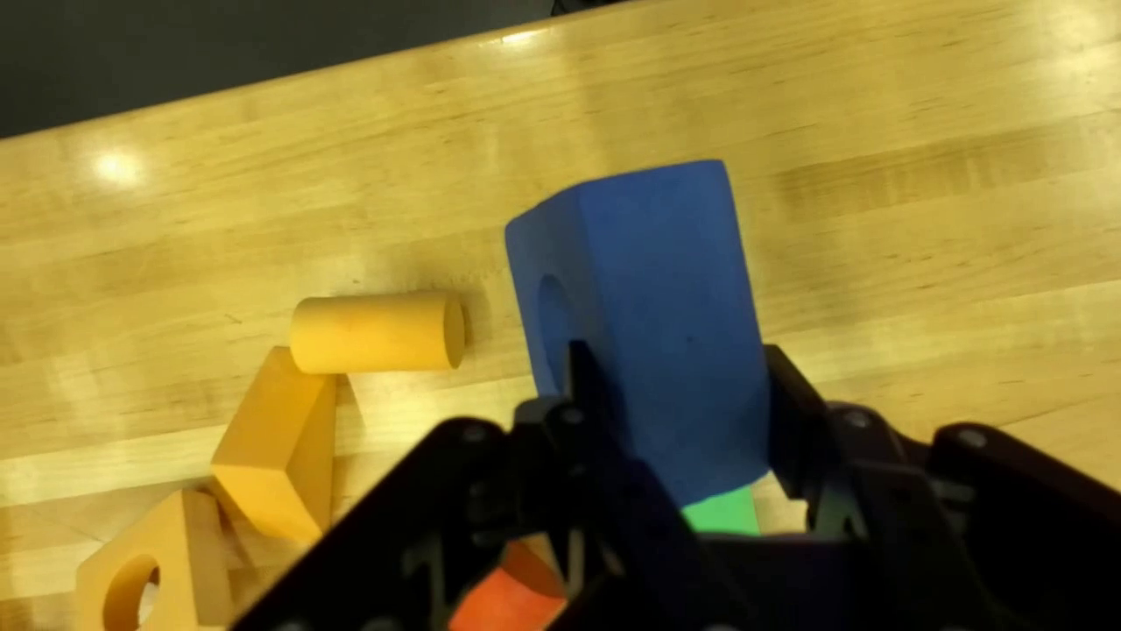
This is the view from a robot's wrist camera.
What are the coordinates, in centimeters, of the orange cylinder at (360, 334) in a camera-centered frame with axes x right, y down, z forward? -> (-9.3, 0.9, 29.8)
